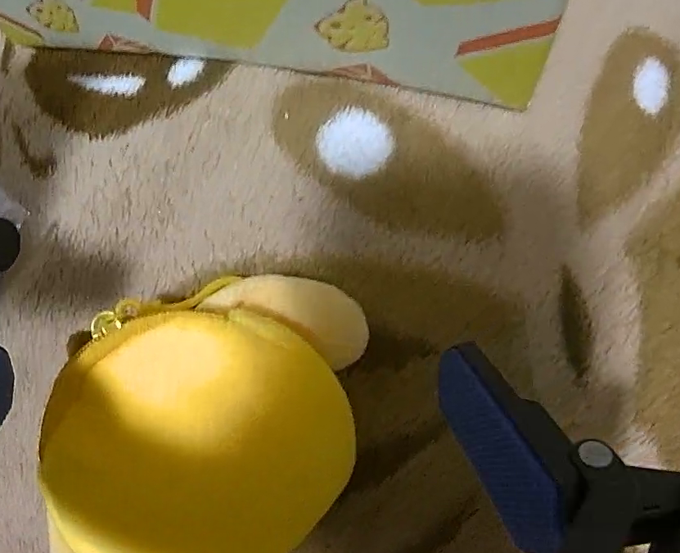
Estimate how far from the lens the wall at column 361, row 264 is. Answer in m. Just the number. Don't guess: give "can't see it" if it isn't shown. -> can't see it
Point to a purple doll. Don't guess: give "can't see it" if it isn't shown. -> can't see it
